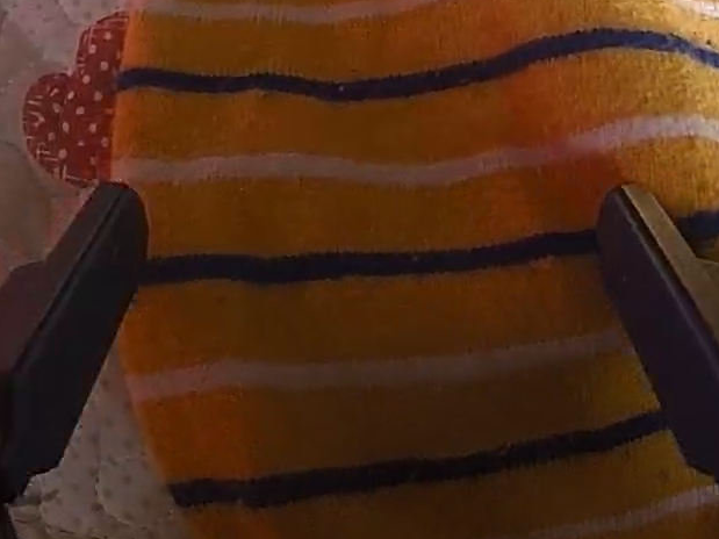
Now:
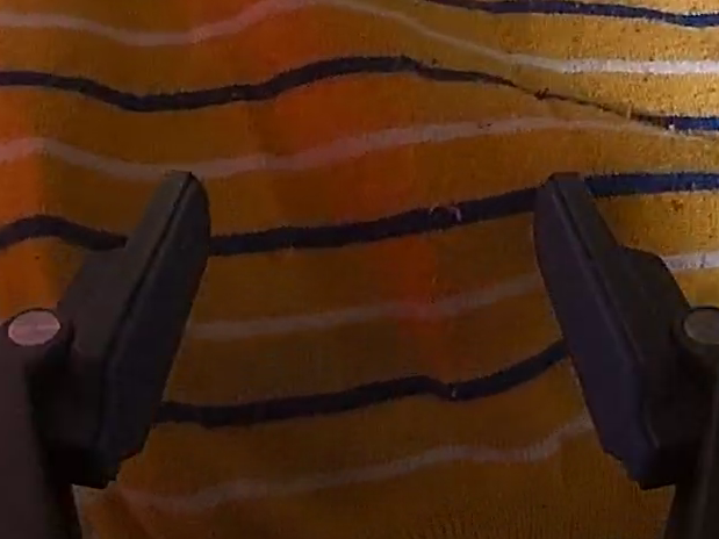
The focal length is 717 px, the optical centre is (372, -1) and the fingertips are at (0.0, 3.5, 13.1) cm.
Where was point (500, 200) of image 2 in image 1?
out of view
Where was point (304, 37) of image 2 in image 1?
[542, 3]
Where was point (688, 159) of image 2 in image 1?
out of view
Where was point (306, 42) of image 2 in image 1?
[545, 9]
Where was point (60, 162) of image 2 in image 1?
[242, 177]
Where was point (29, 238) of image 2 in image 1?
[197, 279]
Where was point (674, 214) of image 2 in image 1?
out of view
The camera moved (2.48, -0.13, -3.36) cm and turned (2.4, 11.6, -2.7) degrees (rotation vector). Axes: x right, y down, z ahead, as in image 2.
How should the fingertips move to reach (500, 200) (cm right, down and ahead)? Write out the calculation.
In image 1: out of view, so can't triangulate
Depth by eye ≈ 15.3 cm
Right of the camera ≈ 2.8 cm
Down from the camera ≈ 4.5 cm
Offset = (right, down, depth) - fingertips = (2.8, 4.5, 15.3) - (0.0, 3.5, 13.1) = (2.8, 1.0, 2.2) cm
Between the fingers? no
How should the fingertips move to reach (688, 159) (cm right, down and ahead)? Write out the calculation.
In image 1: out of view, so can't triangulate
Depth by eye ≈ 16.6 cm
Right of the camera ≈ 8.0 cm
Down from the camera ≈ 4.1 cm
Offset = (right, down, depth) - fingertips = (8.0, 4.1, 16.6) - (0.0, 3.5, 13.1) = (8.0, 0.6, 3.5) cm
Between the fingers? no
